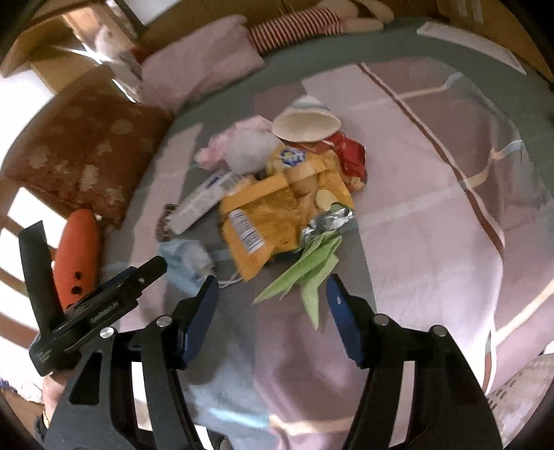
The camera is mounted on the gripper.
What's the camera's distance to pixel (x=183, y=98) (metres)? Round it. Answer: Pixel (x=183, y=98) sits about 0.61 m away.
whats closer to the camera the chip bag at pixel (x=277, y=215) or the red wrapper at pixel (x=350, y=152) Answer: It's the chip bag.
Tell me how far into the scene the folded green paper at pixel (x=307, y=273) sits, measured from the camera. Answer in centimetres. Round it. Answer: Looks like 17 cm.
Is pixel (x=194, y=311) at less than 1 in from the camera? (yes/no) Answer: no
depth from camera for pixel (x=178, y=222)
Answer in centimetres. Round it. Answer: 30 cm or so.
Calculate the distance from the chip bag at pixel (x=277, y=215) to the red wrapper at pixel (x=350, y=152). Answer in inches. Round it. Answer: Roughly 5 in.
